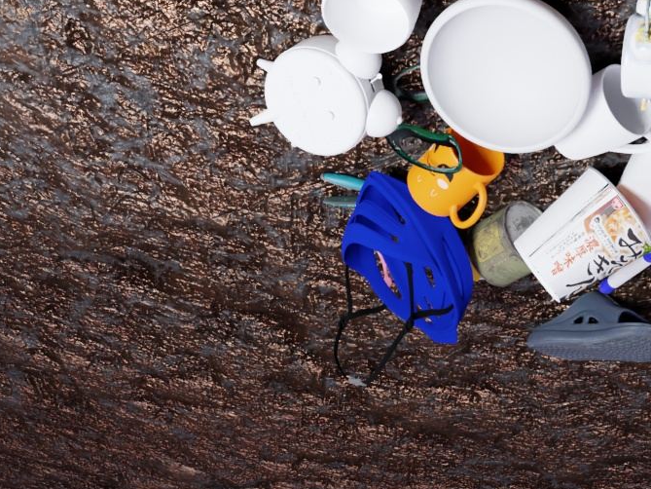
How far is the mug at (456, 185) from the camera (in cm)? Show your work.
Opposite edges: (469, 141), (435, 215)
True size: about 9.6 cm
Size in pixels = sqrt((469 - 435)^2 + (215 - 141)^2) = 81 px
Focal length: about 890 px
Distance = focal length * true size / size in pixels = 890 * 9.6 / 81 = 105.5 cm
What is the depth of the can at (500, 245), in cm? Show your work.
Opposite edges: (506, 205), (506, 286)
True size: about 10.3 cm
Size in pixels = 286 - 205 = 81 px
Distance = focal length * true size / size in pixels = 890 * 10.3 / 81 = 113.2 cm
